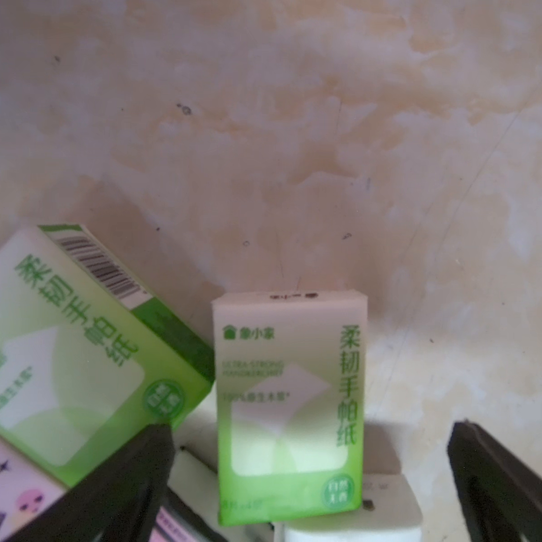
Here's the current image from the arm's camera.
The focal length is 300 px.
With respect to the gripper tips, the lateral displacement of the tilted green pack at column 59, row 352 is 3 in to the left.
